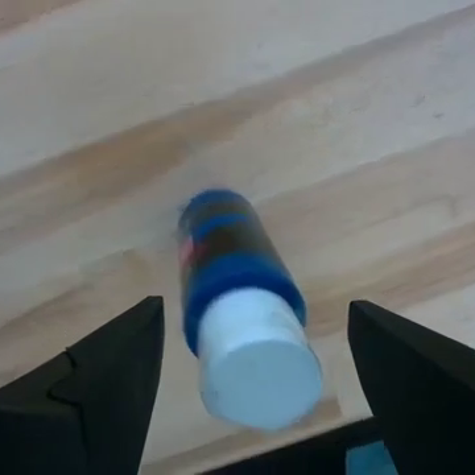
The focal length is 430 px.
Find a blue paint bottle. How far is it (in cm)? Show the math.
Position in the image: (243, 298)
Edge pixels: (183, 323), (302, 296)
Size in pixels = sqrt((302 - 183)**2 + (323 - 296)**2) = 122 px
Actual size ~ 3.2 cm
Distance = focal length * actual size / size in pixels = 430 * 3.2 / 122 = 11.3 cm
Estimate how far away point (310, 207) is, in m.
0.184
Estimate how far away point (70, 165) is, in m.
0.167
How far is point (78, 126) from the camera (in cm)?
16.1
